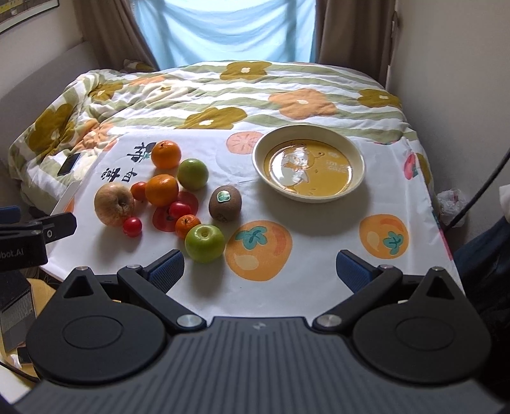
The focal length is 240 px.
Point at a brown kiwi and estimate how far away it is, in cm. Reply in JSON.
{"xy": [225, 204], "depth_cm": 33.7}
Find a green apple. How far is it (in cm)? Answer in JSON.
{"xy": [204, 242], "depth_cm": 28.8}
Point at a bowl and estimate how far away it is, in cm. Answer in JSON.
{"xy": [302, 134], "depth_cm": 47.1}
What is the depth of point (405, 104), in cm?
110.1
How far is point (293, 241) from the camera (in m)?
0.33
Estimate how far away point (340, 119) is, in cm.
87.0
